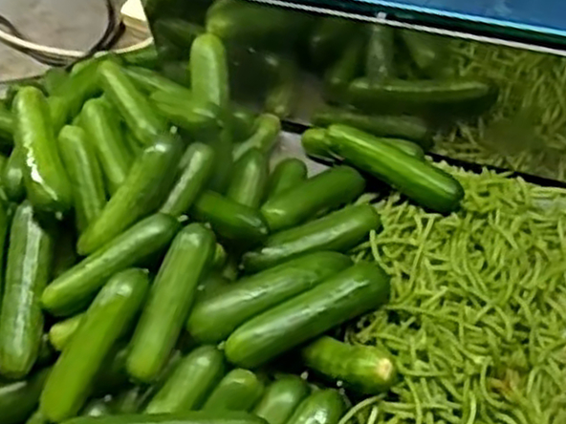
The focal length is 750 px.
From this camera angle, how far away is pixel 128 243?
20.77 inches

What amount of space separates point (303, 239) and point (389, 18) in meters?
0.175

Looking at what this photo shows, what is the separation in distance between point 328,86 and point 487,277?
0.247m

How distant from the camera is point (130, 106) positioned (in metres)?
0.600

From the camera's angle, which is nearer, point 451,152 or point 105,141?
point 105,141

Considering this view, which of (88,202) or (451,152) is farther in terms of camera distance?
(451,152)

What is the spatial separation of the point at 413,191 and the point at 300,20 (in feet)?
0.629

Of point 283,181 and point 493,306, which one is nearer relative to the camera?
point 493,306

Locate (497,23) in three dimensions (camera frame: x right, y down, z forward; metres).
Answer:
(0.150, -0.132, 0.519)

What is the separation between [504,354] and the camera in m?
0.521

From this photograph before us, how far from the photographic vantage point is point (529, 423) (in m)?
0.485

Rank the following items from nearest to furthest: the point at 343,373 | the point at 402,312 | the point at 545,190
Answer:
the point at 343,373 → the point at 402,312 → the point at 545,190

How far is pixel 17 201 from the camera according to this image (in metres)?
0.562

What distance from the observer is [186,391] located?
499mm

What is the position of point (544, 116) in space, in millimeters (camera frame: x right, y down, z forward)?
(228, -83, 647)

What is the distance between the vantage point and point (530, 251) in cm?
57.3

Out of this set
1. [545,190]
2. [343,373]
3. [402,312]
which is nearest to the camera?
[343,373]

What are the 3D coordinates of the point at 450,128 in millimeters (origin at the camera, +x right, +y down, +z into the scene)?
(148, -74, 655)

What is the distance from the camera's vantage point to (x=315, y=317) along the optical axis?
0.513m

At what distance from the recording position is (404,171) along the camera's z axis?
605 millimetres

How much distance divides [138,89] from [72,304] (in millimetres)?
198

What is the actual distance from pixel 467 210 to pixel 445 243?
0.036m

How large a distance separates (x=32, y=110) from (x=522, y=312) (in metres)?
0.390
